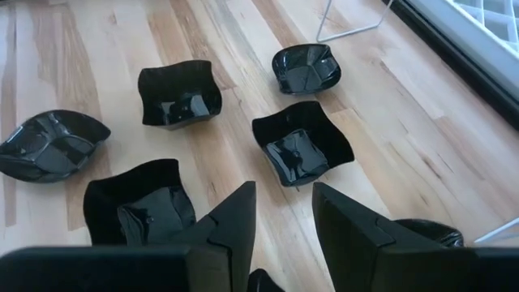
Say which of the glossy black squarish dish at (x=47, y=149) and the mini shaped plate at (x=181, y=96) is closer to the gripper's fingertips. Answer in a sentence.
Of the glossy black squarish dish at (x=47, y=149) and the mini shaped plate at (x=181, y=96), the one the claw is nearest to is the mini shaped plate.
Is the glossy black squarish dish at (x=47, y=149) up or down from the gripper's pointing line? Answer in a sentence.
To aim directly at the glossy black squarish dish at (x=47, y=149), the end effector must shift, in its own frame, down.
